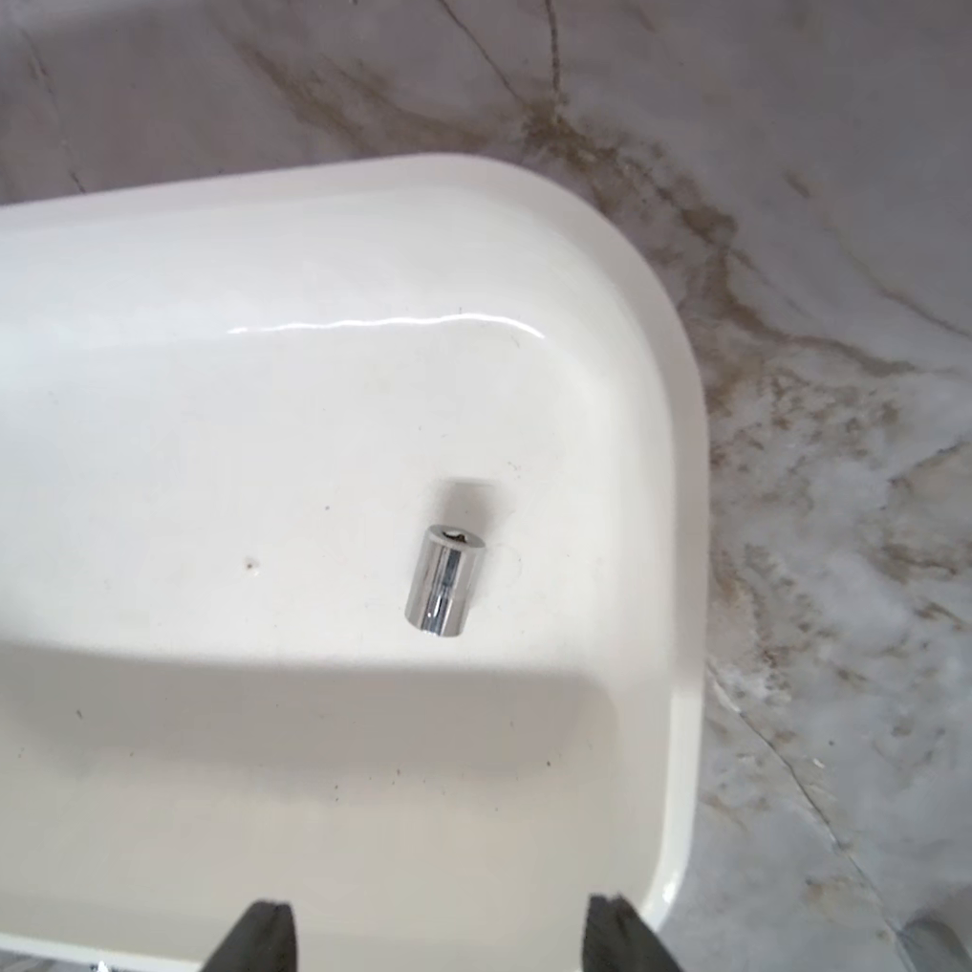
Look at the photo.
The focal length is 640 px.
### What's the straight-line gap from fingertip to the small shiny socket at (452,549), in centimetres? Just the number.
10.4

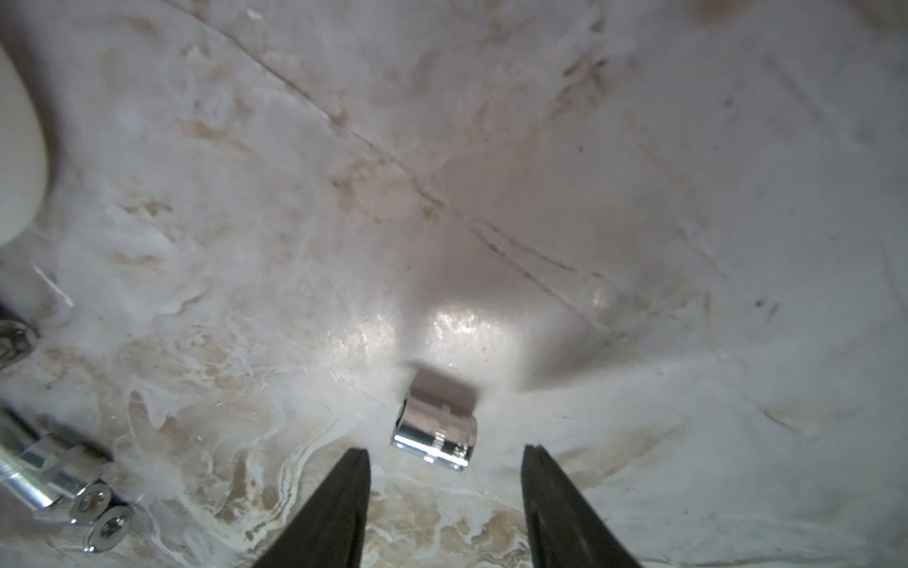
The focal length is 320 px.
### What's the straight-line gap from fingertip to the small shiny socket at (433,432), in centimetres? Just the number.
1.0

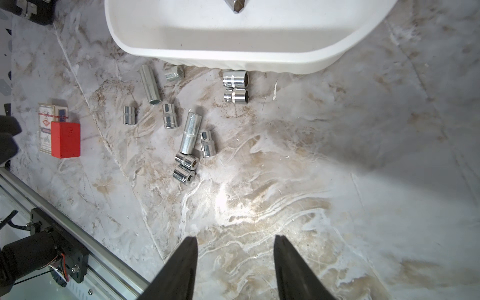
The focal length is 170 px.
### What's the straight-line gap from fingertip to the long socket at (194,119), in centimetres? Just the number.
14.7

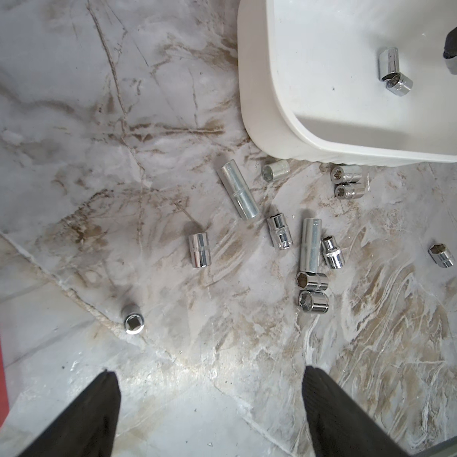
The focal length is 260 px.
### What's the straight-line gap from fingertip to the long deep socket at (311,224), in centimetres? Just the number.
18.3

